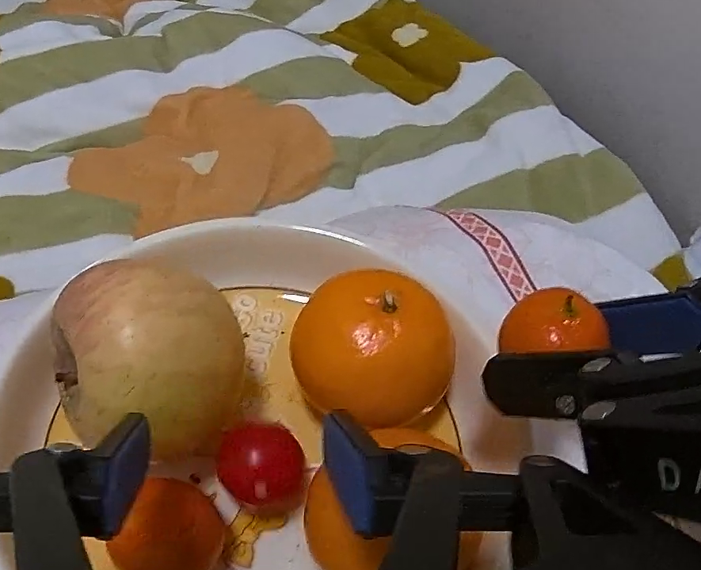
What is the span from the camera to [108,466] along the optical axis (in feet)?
0.34

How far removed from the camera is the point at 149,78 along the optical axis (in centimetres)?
66.2

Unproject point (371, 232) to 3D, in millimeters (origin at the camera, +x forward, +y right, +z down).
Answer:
(314, 11, -27)

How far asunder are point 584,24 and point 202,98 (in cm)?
62.8

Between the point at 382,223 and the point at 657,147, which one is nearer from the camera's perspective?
the point at 382,223

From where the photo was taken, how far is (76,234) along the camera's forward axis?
519mm

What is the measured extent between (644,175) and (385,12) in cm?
47.7

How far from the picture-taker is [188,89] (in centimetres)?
67.2

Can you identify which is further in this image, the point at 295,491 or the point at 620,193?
the point at 620,193

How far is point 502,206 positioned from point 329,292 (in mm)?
399

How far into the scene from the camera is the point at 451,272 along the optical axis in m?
0.29

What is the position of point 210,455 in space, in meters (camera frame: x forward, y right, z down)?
(0.201, -0.049, 0.061)

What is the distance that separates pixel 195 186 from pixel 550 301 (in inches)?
18.49

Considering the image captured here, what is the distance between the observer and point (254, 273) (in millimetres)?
262

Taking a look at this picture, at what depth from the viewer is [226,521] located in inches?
7.79

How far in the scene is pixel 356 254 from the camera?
25.5 centimetres

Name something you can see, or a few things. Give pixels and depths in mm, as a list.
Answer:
- small red tomato (260, 465): 185 mm
- pale apple (147, 356): 169 mm
- cream plate (24, 368): 200 mm
